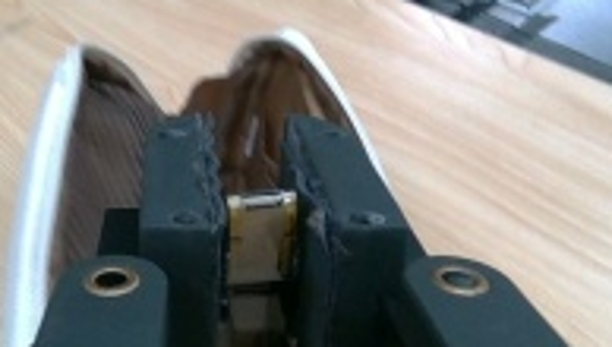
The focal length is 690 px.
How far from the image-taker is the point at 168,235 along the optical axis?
77 millimetres

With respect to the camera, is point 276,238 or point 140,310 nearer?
point 140,310

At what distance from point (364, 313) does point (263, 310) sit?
1.8 centimetres

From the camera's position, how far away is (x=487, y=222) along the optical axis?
0.340 meters

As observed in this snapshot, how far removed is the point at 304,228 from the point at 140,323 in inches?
1.14

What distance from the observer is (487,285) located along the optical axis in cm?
7.6

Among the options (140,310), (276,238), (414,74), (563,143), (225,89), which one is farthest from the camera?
(414,74)

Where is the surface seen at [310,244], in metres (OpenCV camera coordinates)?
(0.000, 0.009, 0.086)

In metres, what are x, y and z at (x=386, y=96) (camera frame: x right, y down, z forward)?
(0.044, -0.045, 0.405)

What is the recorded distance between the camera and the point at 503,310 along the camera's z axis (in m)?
0.072

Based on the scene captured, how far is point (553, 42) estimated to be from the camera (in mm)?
1671

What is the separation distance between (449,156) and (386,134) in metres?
0.034

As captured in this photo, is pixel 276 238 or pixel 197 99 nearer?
pixel 276 238

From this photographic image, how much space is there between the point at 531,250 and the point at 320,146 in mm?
255

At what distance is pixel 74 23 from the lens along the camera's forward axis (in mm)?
437

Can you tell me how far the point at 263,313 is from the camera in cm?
9.4

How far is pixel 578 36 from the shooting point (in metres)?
1.693

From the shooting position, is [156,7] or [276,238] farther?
[156,7]

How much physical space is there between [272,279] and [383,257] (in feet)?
0.063

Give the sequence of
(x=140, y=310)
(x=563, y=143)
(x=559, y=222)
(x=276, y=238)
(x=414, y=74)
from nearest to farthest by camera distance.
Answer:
1. (x=140, y=310)
2. (x=276, y=238)
3. (x=559, y=222)
4. (x=563, y=143)
5. (x=414, y=74)

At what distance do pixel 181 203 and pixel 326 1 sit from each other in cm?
41.8

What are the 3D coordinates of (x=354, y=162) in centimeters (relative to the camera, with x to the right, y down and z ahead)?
(0.6, -0.2, 9.4)

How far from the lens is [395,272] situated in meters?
0.080
